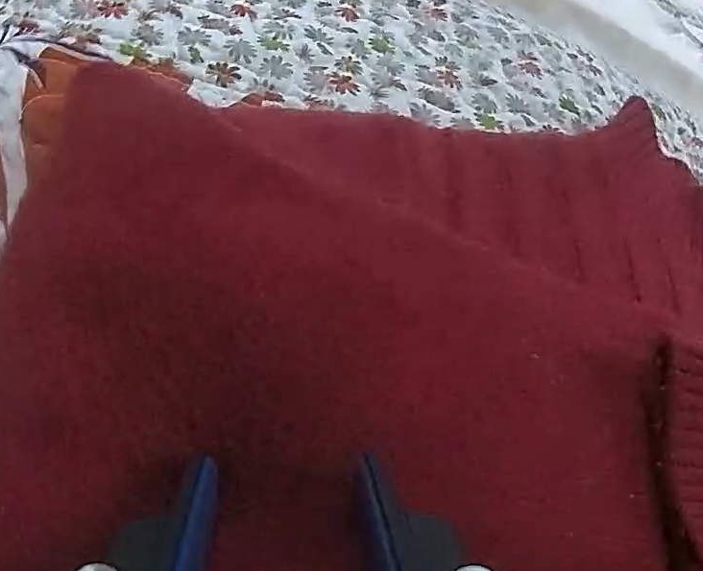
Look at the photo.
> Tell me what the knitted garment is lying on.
The knitted garment is lying on a fabric with a floral print.
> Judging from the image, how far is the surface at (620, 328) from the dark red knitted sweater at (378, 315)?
roughly 3.5 inches
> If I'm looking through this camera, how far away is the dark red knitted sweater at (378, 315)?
roughly 5.6 inches
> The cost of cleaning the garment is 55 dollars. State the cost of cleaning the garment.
Cleaning the garment costs 55 dollars.
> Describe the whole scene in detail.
A dark red knitted garment with ribbed sections is spread out and fills most of the view. It lies on a white fabric printed with small grey, red, orange and green flowers, with an orange patch at the upper left. The two dark blue jaws of a gripper reach in from the bottom edge.
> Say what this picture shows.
The picture shows a gripper's two jaws over a dark red knitted garment laid on flower-patterned fabric.
